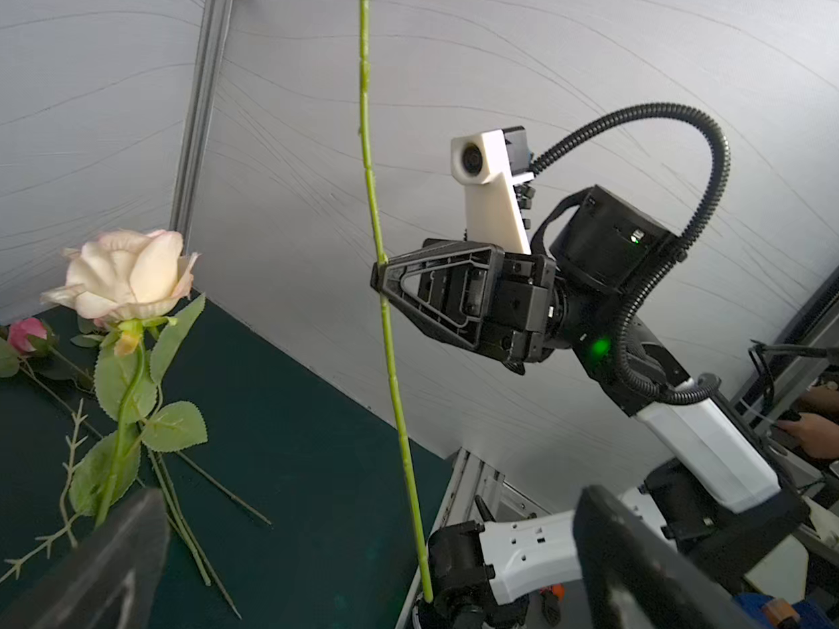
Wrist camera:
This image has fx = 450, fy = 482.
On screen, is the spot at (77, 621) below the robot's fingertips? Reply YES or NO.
YES.
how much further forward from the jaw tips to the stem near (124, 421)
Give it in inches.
Roughly 5.4 inches.
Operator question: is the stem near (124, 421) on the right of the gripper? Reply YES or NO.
NO.
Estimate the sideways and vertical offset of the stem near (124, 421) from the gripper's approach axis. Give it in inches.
5.5 inches left, then 4.3 inches down.
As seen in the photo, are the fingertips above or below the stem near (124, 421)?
Below.
